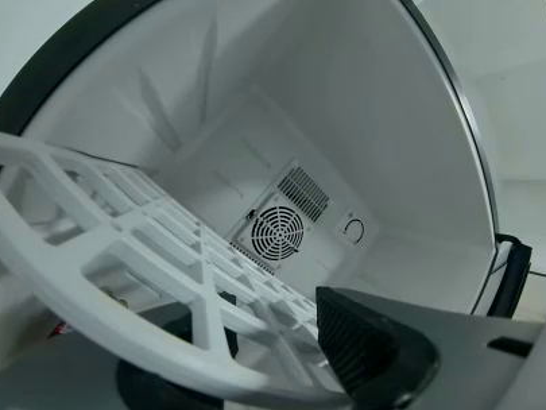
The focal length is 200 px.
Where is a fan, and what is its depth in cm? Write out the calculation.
Pixel: (278, 233)
Opposite edges: (277, 205), (277, 260)
Apparent size = 260 - 205 = 55 px
Actual size ~ 8.3 cm
Distance from the camera = focal length * actual size / apparent size = 200 * 8.3 / 55 = 30.2 cm
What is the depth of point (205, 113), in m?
0.193
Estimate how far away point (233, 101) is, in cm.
25.8
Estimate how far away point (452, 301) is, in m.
0.190
